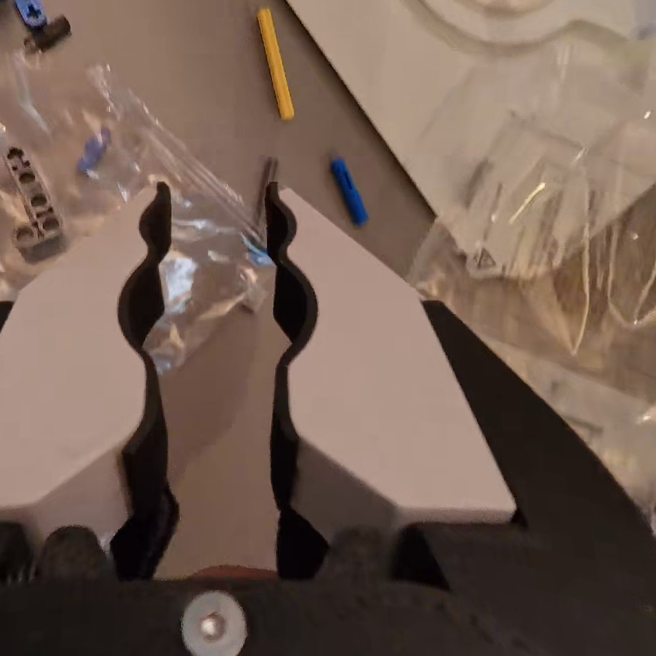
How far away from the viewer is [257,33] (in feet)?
0.602

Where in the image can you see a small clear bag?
(53, 192)

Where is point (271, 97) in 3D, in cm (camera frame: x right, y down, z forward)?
(-2.1, -8.3, 18.7)

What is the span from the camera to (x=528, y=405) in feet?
0.279

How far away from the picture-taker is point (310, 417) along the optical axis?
77 mm

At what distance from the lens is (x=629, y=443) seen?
0.242m

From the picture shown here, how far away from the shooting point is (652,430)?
246 millimetres

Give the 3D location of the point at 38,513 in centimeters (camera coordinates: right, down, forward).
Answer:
(-3.3, 2.1, 6.1)

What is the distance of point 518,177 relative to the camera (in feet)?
0.718

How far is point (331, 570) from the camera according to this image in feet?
0.206

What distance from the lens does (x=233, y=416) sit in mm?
188

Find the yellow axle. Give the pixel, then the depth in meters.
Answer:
[275,62], 0.182 meters
